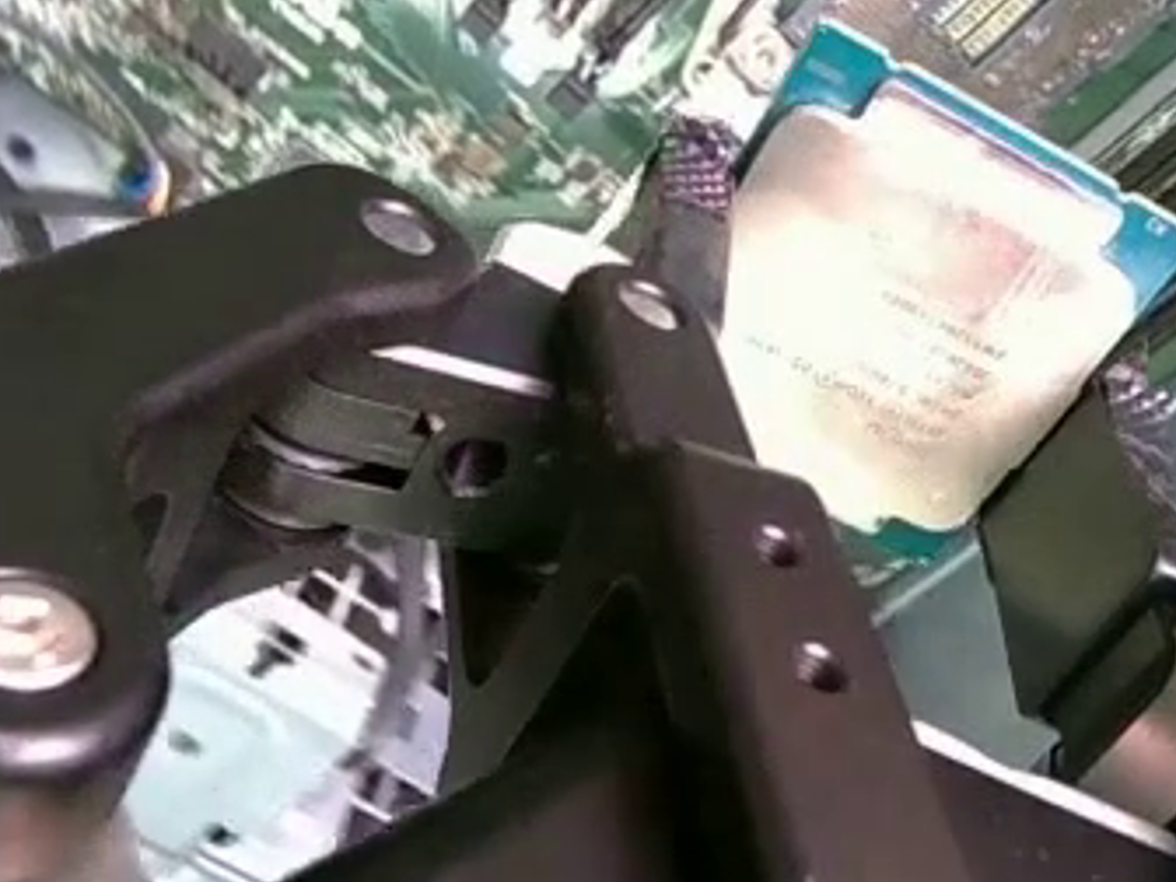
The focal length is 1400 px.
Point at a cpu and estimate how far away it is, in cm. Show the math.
Position in the image: (943, 306)
Endpoints: (734, 204), (1067, 404)
Apparent span = √((1067 − 734)² + (404 − 204)²) = 388 px
True span ≈ 4.2 cm
Depth = focal length × true span / apparent span = 1400 × 4.2 / 388 = 15.2 cm
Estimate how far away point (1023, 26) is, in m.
0.26
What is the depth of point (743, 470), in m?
0.09
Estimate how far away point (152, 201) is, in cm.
27.0
